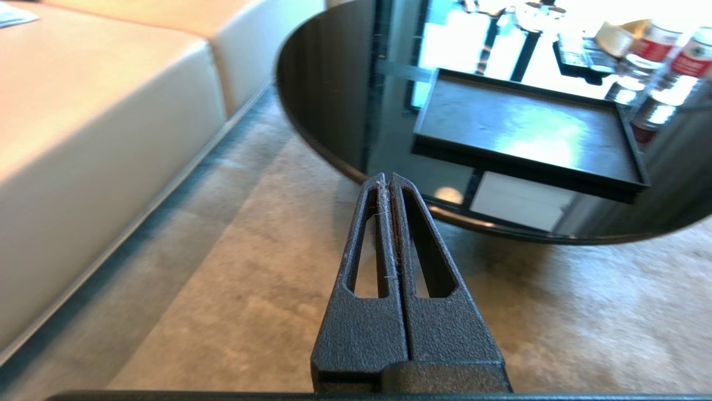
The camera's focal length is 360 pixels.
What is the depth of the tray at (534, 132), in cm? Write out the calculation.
Real size ≈ 35.3 cm
Edge pixels: (423, 107), (640, 157)
Size in pixels = √((640 - 423)² + (157 - 107)²) = 223 px
Distance from the camera = focal length · real size / size in pixels = 360 · 35.3 / 223 = 57.0 cm
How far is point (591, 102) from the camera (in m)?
0.69
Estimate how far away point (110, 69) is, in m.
0.75
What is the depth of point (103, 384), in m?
0.71
